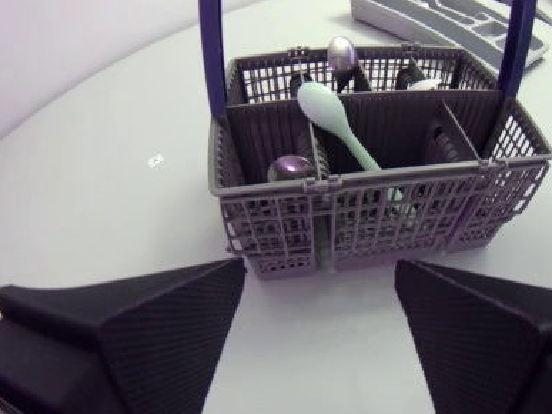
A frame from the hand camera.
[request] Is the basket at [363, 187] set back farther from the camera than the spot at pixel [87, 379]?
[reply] yep
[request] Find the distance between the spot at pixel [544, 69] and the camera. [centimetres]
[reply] 41.2 centimetres
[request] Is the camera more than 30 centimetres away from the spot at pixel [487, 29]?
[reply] yep
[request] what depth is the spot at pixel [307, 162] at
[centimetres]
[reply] 19.9 centimetres
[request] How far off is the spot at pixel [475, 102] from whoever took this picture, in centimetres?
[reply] 20.1 centimetres
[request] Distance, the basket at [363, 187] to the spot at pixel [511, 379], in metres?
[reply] 0.133 metres
